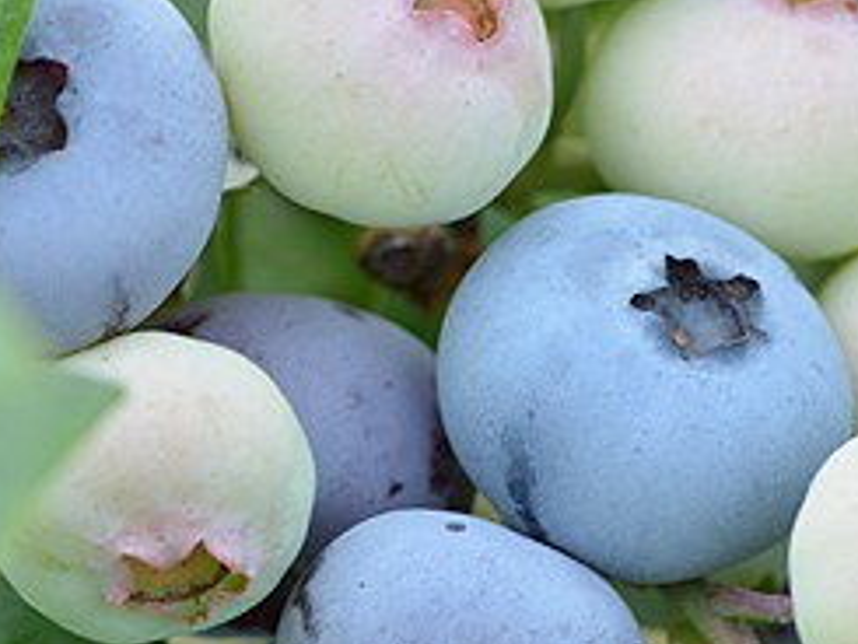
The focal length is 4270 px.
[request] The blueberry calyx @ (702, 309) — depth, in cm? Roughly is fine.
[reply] The depth is 16 cm.
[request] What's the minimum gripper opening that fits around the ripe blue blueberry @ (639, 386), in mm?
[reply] 15 mm, roughly.
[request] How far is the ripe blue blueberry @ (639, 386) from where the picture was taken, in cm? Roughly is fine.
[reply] Somewhere near 16 cm.
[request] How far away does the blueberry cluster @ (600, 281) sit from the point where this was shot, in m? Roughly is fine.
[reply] It's about 0.16 m away.
